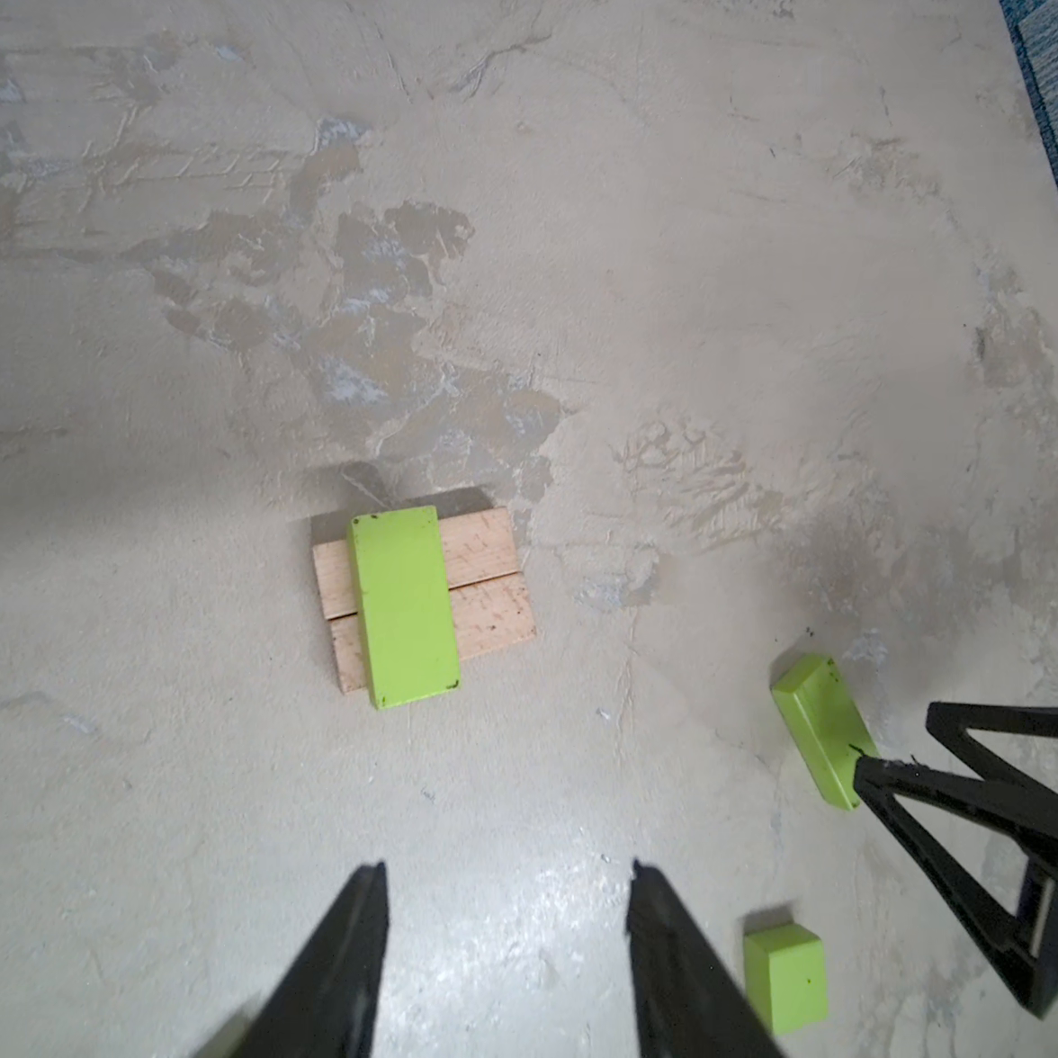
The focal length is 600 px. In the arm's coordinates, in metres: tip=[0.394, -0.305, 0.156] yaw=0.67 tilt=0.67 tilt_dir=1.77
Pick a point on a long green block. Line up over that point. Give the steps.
Long green block: at (408, 643)
Spot straight below the gripper: (385, 710)
Offset right in the image ≈ 0.007 m
Offset up in the image ≈ 0.020 m
Image right, in the arm's axes = (cos(yaw), sin(yaw)) = (cos(0.67), sin(0.67)) = (0.784, 0.621)
Image up, in the arm's axes = (-sin(yaw), cos(yaw)) = (-0.621, 0.784)
Move = offset right × image right + offset up × image up = 0.007 × (0.784, 0.621) + 0.020 × (-0.621, 0.784) = (-0.007, 0.020) m
Target = tip + move = (0.394, -0.305) + (-0.007, 0.020) = (0.387, -0.285) m
Length of the move = √((-0.007)² + 0.020²) = 0.021 m
Lined up to begin with (within 0.02 m)? 0.021 ≥ 0.02, so no
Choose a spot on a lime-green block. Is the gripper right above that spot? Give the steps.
Lime-green block: at (816, 703)
Spot straight below the gripper: (385, 710)
Offset right in the image ≈ 0.201 m
Offset up in the image ≈ -0.014 m
Image right, in the arm's axes = (cos(yaw), sin(yaw)) = (cos(0.67), sin(0.67)) = (0.784, 0.621)
Image up, in the arm's axes = (-sin(yaw), cos(yaw)) = (-0.621, 0.784)
Move = offset right × image right + offset up × image up = 0.201 × (0.784, 0.621) + (-0.014) × (-0.621, 0.784) = (0.166, 0.114) m
Target = tip + move = (0.394, -0.305) + (0.166, 0.114) = (0.560, -0.191) m
Length of the move = √(0.166² + 0.114²) = 0.201 m
Lined up (within 0.02 m)? 0.201 ≥ 0.02, so no
